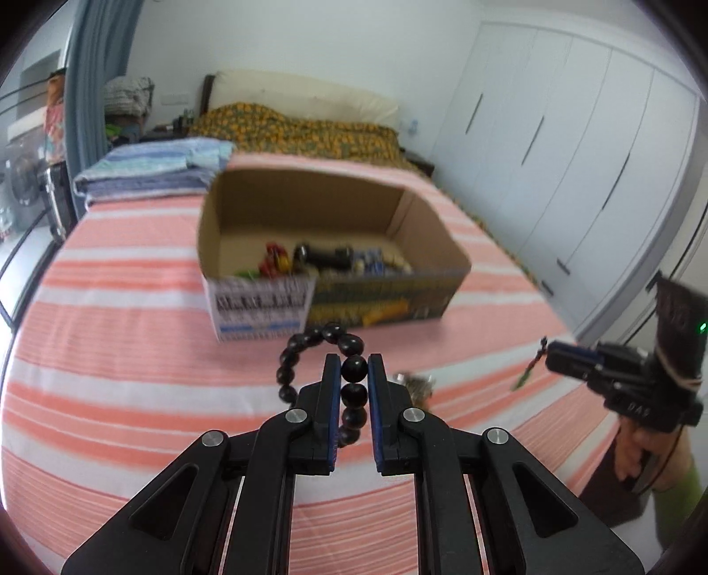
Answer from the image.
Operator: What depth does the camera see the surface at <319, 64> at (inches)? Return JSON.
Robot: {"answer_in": 67.0}
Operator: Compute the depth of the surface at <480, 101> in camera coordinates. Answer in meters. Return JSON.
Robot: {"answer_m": 1.965}
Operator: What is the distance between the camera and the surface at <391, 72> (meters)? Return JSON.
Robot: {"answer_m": 1.918}
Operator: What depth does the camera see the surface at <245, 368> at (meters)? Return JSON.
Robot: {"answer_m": 0.227}
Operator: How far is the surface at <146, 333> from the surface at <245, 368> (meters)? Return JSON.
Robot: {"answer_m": 0.111}
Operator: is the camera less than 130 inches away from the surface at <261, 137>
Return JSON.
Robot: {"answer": true}
